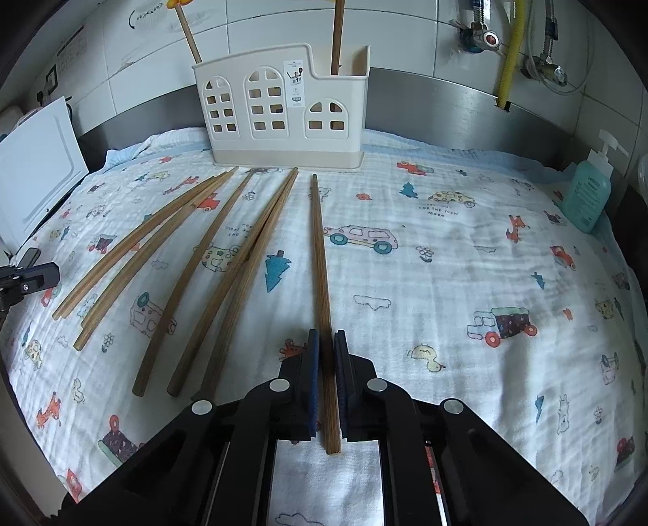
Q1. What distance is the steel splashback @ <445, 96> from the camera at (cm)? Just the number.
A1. 27.0

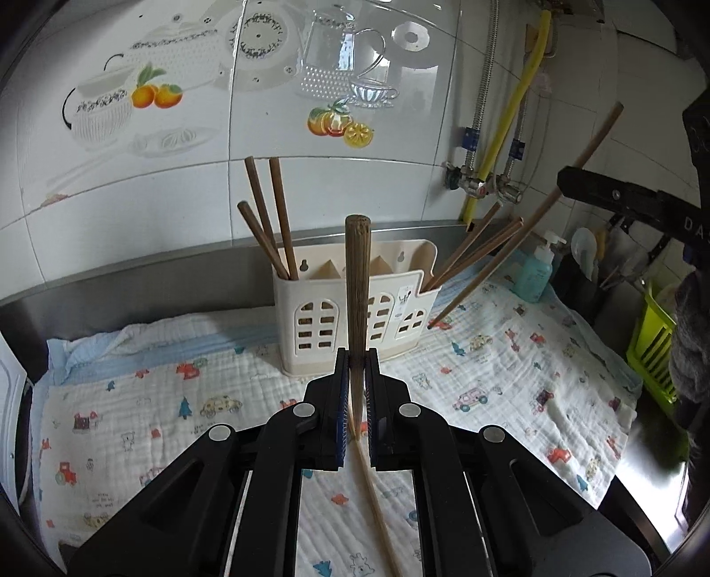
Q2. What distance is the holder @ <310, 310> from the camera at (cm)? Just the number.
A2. 25.9

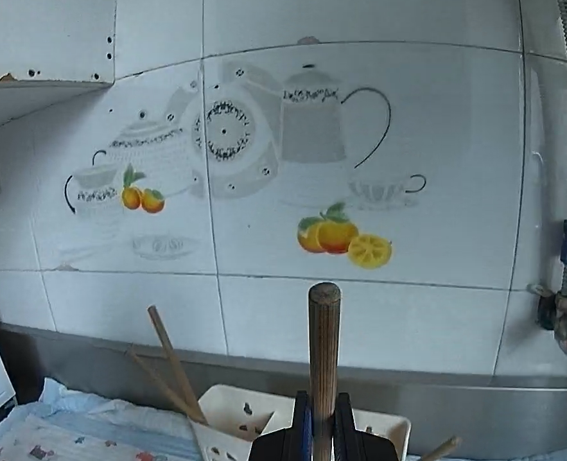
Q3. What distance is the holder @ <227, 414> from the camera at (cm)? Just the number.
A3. 36.7

